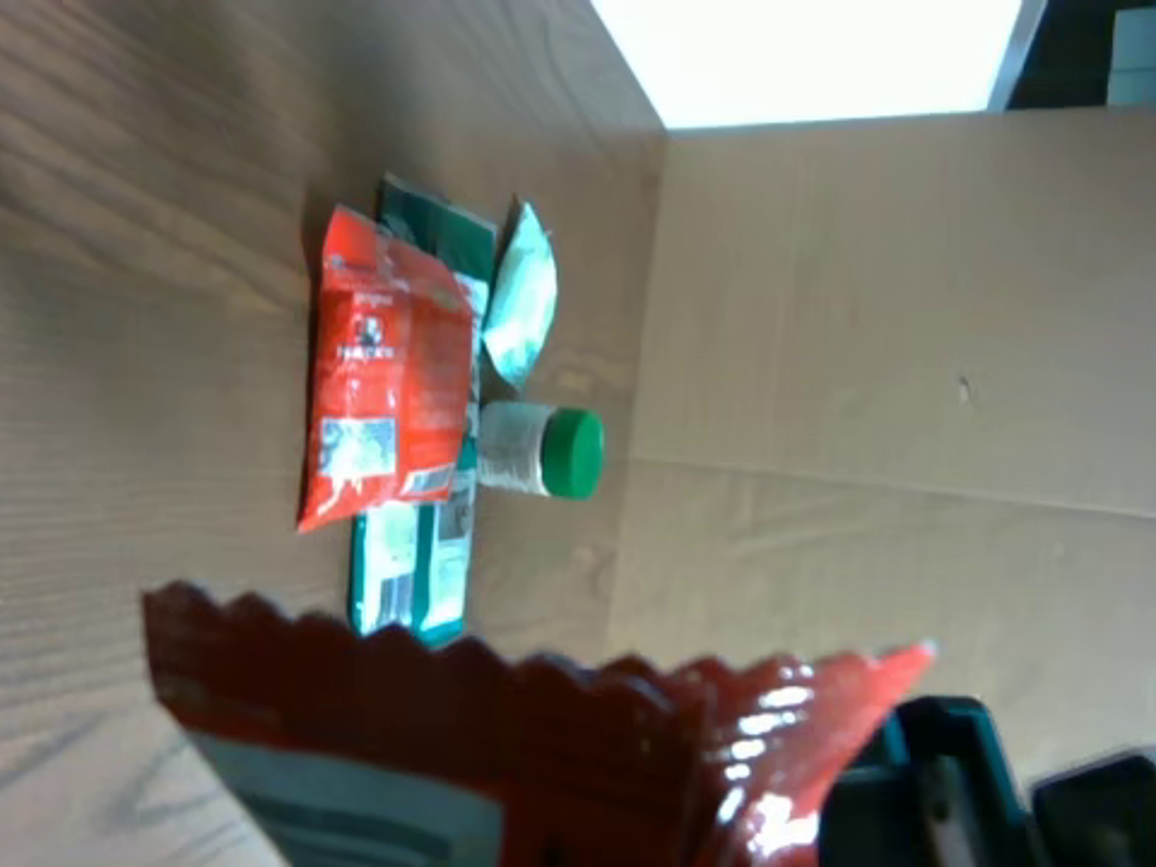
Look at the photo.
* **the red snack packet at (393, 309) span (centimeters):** 14.6
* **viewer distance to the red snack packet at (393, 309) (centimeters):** 40.9
